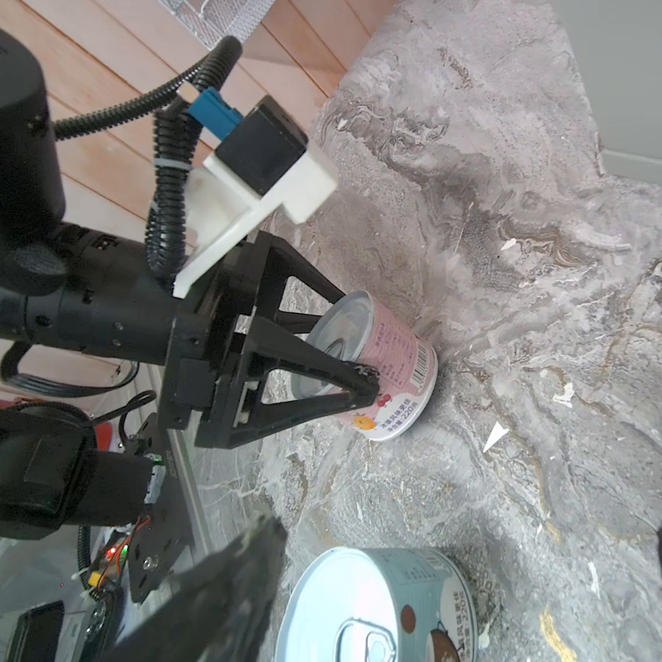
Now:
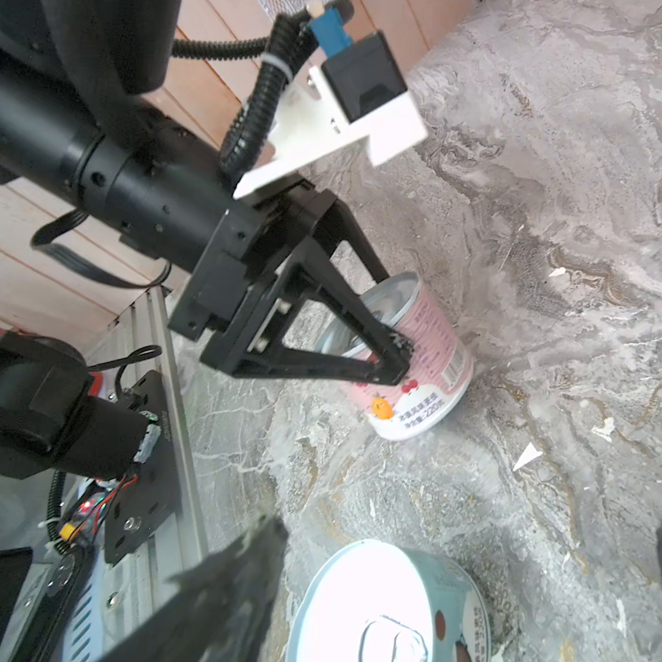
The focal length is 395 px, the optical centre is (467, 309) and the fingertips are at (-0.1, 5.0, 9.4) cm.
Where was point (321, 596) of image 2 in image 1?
[302, 606]
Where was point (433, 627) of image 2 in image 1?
[398, 623]
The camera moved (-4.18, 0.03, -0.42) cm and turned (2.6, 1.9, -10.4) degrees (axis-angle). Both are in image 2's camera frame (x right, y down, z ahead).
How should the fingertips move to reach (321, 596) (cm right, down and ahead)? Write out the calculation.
In image 1: (302, 606)
Lens distortion: small
Without the rotation = (302, 606) rotated by (-2.6, -1.9, 10.4) degrees = (225, 602)
Shift in x = 225 - 321 = -96 px
Pixels from centre = 225 - 467 = -242 px
Depth = (focal length * move right - pixels from centre * move ahead) / shift = (395 * (-4.18) - (-242) * (-0.42)) / (-96) = (-1651.1 - 101.64) / (-96) = -1752.74 / (-96) = 18.3 cm
Right of the camera: about -6.7 cm
Down from the camera: about 12.6 cm
Offset = (right, down, depth) - fingertips = (-6.7, 12.6, 18.3) - (-0.1, 5.0, 9.4) = (-6.6, 7.6, 8.9) cm
Between the fingers? no
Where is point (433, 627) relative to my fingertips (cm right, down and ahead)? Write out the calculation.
In image 1: (398, 623)
Lens distortion: small
Without the rotation = (398, 623) rotated by (-2.6, -1.9, 10.4) degrees = (322, 636)
Shift in x = 322 - 433 = -111 px
Pixels from centre = 322 - 467 = -145 px
Depth = (focal length * move right - pixels from centre * move ahead) / shift = (395 * (-4.18) - (-145) * (-0.42)) / (-111) = (-1651.1 - 60.9) / (-111) = -1712 / (-111) = 15.4 cm
Right of the camera: about -1.3 cm
Down from the camera: about 11.7 cm
Offset = (right, down, depth) - fingertips = (-1.3, 11.7, 15.4) - (-0.1, 5.0, 9.4) = (-1.2, 6.7, 6.0) cm
Between the fingers? no
